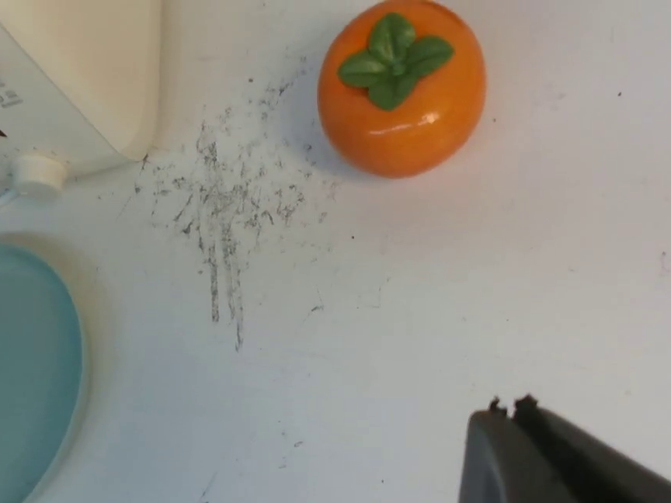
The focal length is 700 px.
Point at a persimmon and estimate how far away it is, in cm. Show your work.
Position in the image: (401, 90)
Edge pixels: (318, 88), (485, 88)
Apparent span = 485 - 318 = 167 px
Real span: about 8.1 cm
Distance = focal length * real span / apparent span = 700 * 8.1 / 167 = 34.0 cm
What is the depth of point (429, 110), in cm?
33.2
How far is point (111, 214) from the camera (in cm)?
46.0
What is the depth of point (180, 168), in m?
0.449
